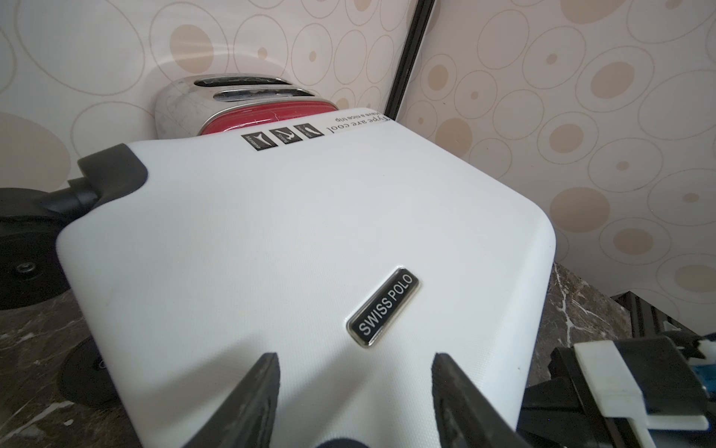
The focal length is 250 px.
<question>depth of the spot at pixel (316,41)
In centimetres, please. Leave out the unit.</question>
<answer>49.4</answer>
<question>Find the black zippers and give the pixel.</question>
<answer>Black zippers not found.</answer>
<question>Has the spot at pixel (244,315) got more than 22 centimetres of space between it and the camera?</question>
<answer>No.</answer>
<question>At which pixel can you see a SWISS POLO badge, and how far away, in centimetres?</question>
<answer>(383,306), 13.8 centimetres</answer>
